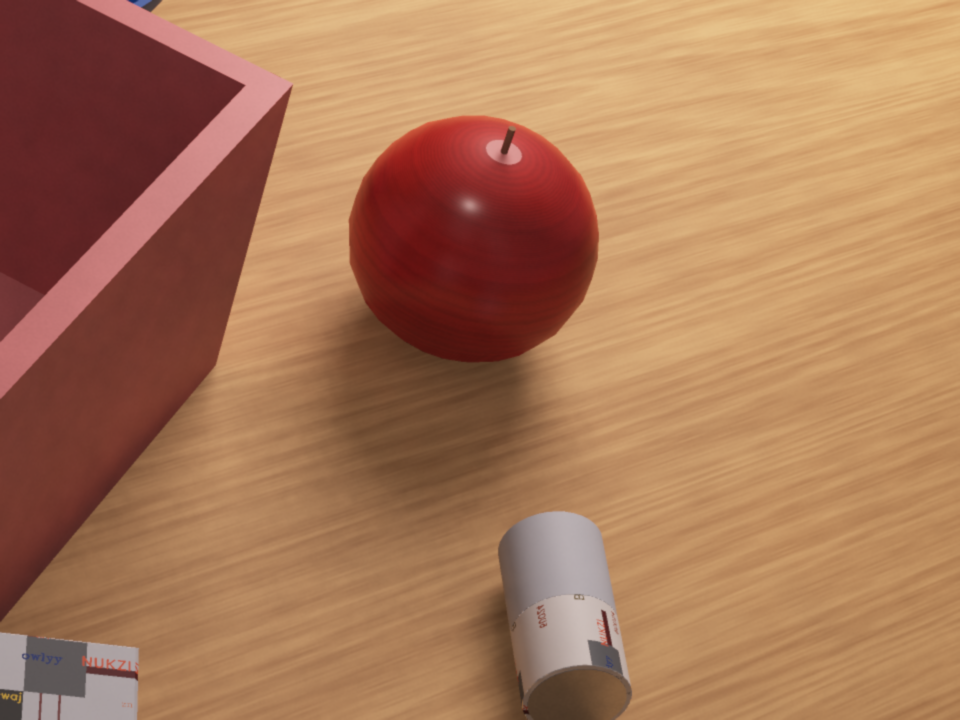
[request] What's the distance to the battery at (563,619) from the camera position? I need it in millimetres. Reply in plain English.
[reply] It's about 797 millimetres away.
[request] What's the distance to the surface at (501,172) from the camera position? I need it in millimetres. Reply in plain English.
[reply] It's about 867 millimetres away.
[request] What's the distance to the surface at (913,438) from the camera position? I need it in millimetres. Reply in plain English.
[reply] It's about 946 millimetres away.
